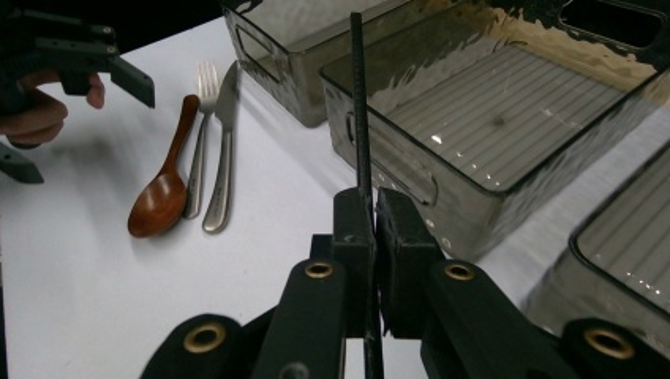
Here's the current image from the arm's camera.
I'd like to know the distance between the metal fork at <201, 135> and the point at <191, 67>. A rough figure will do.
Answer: About 139 mm apart.
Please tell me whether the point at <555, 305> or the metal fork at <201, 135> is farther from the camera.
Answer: It would be the metal fork at <201, 135>.
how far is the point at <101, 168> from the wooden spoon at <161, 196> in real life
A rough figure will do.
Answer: The distance is about 104 mm.
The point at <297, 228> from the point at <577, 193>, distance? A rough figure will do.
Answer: My estimate is 201 mm.
